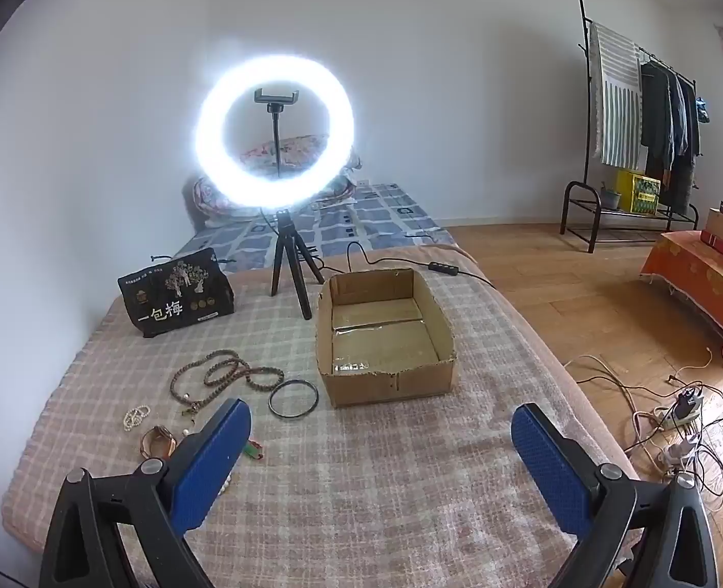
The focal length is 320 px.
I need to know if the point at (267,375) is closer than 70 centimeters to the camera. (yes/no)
yes
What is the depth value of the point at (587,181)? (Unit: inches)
approx. 62.5 inches
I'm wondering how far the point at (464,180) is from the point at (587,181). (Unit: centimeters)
approx. 86.1 centimeters
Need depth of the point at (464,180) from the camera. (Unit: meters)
approx. 1.816 meters
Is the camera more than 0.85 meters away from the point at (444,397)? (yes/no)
no
